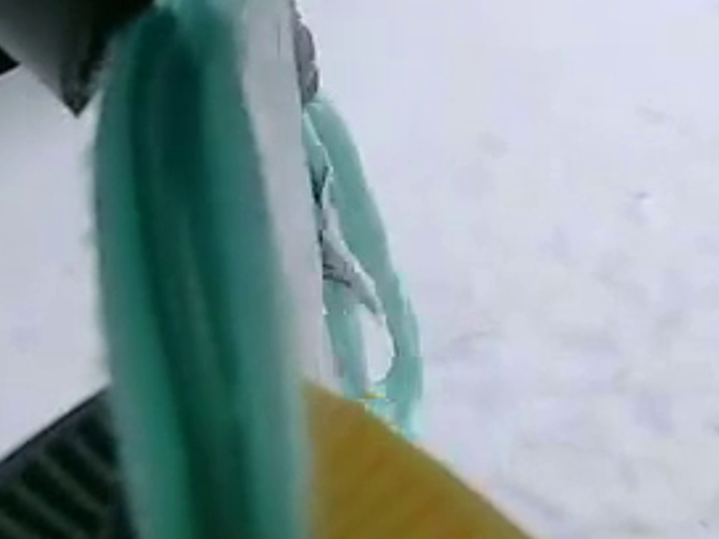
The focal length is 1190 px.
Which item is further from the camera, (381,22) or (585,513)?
(381,22)

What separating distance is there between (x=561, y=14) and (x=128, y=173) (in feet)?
1.301

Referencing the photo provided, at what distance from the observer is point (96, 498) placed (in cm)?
10.8

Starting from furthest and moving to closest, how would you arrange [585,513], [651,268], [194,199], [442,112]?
[442,112], [651,268], [585,513], [194,199]

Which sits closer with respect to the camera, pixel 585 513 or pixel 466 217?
pixel 585 513

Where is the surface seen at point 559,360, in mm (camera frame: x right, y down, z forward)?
(57, 26, 350)

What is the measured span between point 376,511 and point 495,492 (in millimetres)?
217

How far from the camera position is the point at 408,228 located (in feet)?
1.307

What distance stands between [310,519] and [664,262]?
0.284m

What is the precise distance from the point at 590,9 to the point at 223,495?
1.336 feet

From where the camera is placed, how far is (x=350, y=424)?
12.4cm

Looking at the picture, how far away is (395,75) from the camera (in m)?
0.463

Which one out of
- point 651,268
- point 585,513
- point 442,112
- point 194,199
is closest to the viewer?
point 194,199

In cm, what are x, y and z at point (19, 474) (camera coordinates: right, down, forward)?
(-3.1, 1.9, 11.1)

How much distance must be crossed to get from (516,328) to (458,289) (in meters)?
0.024

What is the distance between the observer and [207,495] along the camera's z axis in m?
0.105

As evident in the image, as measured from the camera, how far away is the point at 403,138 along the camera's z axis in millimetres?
434

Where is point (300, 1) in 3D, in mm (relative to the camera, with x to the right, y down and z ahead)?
(-26, -117, 512)

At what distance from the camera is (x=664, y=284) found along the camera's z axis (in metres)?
0.367

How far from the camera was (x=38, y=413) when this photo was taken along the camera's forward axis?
1.182 feet

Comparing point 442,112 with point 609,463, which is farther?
point 442,112

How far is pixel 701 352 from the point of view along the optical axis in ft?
1.136
